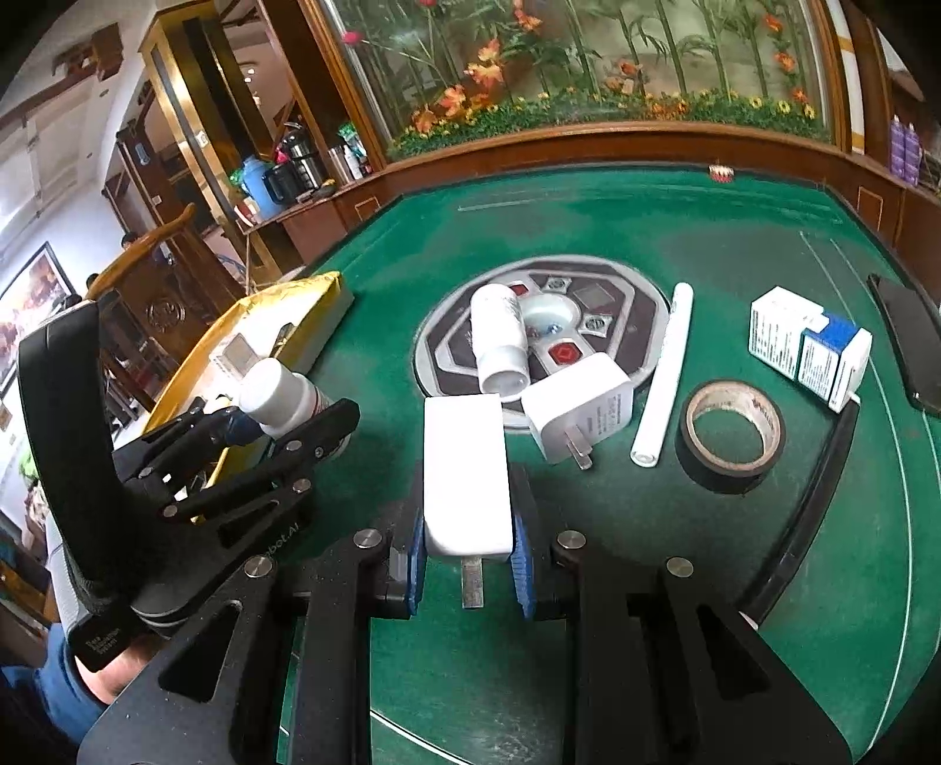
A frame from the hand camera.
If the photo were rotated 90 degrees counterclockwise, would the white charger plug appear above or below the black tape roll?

Below.

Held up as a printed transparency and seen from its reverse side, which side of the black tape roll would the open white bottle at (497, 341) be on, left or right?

Right.

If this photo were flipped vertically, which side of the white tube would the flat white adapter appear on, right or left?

Left.

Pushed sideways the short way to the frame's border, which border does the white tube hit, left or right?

Right.

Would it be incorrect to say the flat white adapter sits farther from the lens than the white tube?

Yes.

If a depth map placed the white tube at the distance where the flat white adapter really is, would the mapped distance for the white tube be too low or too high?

Too low.

